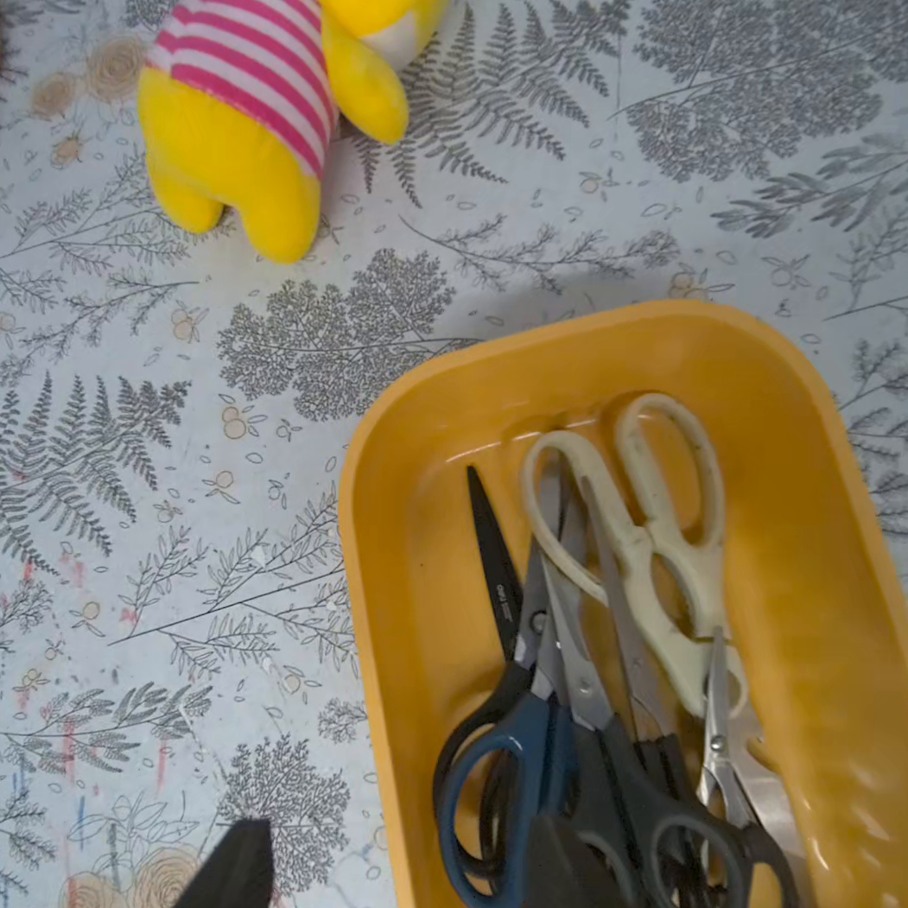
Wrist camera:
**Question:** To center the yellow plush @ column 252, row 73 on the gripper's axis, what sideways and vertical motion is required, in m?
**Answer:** 0.06 left, then 0.13 up

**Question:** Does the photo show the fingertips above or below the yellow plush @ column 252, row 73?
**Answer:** below

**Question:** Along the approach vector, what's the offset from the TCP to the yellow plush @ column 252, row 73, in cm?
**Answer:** 21

